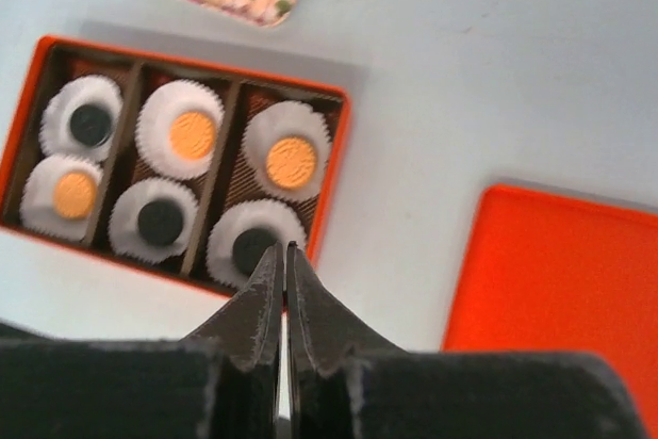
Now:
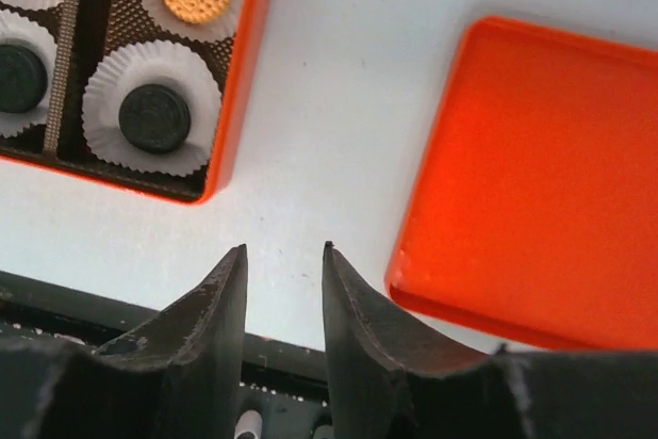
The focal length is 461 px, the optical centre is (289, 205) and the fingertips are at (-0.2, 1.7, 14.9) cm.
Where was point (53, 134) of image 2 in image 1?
[188, 262]
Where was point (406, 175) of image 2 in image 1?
[444, 297]
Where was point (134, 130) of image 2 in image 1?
[242, 260]
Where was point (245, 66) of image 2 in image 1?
[323, 217]
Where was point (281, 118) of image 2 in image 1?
[347, 254]
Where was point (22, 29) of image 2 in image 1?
[172, 191]
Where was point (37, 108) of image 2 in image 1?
[175, 243]
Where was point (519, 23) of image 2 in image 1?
[520, 189]
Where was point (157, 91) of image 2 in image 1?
[259, 233]
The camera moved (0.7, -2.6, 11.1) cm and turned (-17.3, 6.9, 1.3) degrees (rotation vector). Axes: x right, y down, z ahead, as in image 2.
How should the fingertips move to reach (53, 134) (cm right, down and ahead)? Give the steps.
Match in image 1: (188, 262)
Lens distortion: small
Corrected for the turn = (188, 262) rotated by (17.3, -6.9, -1.3) degrees = (126, 124)
Disparity in x = 126 − 53 = 73 px
Pixels from centre = 126 − 289 = -163 px
Depth = (focal length × move right − pixels from centre × move ahead) ÷ disparity = (461 × 0.7 − (-163) × 11.1) ÷ 73 = (322.7 − (-1809.3)) ÷ 73 = 2132 ÷ 73 = 29.2 cm
Right of the camera = (x − centre x) × depth ÷ focal length = (53 − 289) × 29.2 ÷ 461 = -14.9 cm
Down from the camera = (y − centre y) × depth ÷ focal length = (134 − 205) × 29.2 ÷ 461 = -4.5 cm
Offset = (right, down, depth) − fingertips = (-14.9, -4.5, 29.2) − (-0.2, 1.7, 14.9) = (-14.7, -6.2, 14.3) cm
Would closing now pinch that exact spot? no
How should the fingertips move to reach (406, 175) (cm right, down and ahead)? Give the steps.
Match in image 1: (444, 297)
Lens distortion: small
Corrected for the turn = (444, 297) rotated by (17.3, -6.9, -1.3) degrees = (383, 153)
Disparity in x = 383 − 406 = -23 px
Pixels from centre = 383 − 289 = 94 px
Depth = (focal length × move right − pixels from centre × move ahead) ÷ disparity = (461 × 0.7 − 94 × 11.1) ÷ (-23) = (322.7 − 1043.4) ÷ (-23) = -720.7 ÷ (-23) = 31.3 cm
Right of the camera = (x − centre x) × depth ÷ focal length = (406 − 289) × 31.3 ÷ 461 = 7.9 cm
Down from the camera = (y − centre y) × depth ÷ focal length = (175 − 205) × 31.3 ÷ 461 = -2.0 cm
Offset = (right, down, depth) − fingertips = (7.9, -2.0, 31.3) − (-0.2, 1.7, 14.9) = (8.1, -3.7, 16.4) cm
Would closing now pinch that exact spot? no
